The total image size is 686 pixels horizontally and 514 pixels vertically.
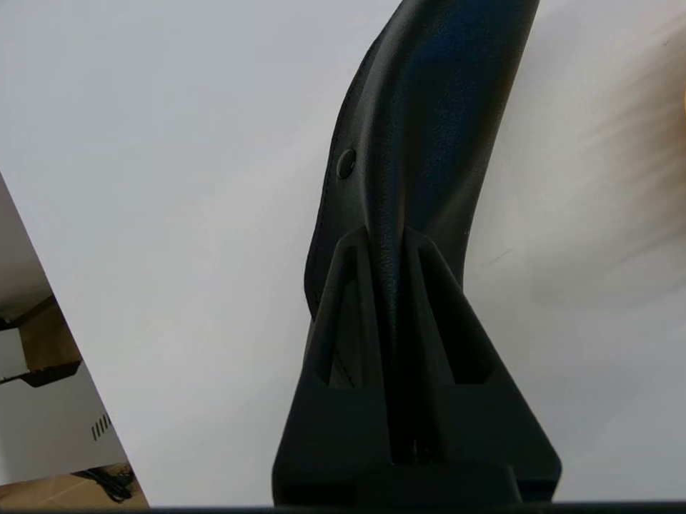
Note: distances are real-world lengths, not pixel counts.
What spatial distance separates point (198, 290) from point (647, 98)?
26.7 cm

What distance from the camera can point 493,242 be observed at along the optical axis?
239 millimetres

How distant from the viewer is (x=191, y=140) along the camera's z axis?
0.953ft

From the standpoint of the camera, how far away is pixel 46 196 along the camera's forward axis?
0.326m

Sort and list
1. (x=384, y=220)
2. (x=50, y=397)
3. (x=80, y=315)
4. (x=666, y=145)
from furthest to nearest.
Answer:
(x=50, y=397) → (x=80, y=315) → (x=666, y=145) → (x=384, y=220)

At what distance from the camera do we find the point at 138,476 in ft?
1.023

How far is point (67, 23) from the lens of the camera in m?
0.316

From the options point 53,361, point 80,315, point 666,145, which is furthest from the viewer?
point 53,361

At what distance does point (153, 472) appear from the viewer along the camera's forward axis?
30.8 centimetres

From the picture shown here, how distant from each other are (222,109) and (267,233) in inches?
3.19

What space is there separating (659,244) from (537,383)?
0.090 meters

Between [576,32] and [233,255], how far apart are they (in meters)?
0.221

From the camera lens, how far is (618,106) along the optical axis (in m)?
0.220

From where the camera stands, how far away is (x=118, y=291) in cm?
31.1

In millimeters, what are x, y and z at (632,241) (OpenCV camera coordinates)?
(141, -7, 220)

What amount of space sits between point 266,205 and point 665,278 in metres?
0.214

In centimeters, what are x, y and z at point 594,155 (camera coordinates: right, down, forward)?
(12.4, -5.0, 22.4)

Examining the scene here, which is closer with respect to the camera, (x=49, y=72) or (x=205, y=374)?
(x=205, y=374)

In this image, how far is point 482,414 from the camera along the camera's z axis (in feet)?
0.221

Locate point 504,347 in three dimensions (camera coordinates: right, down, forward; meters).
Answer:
(0.085, 0.047, 0.239)

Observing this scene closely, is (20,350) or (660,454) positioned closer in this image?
(660,454)

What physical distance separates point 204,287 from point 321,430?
0.241 meters
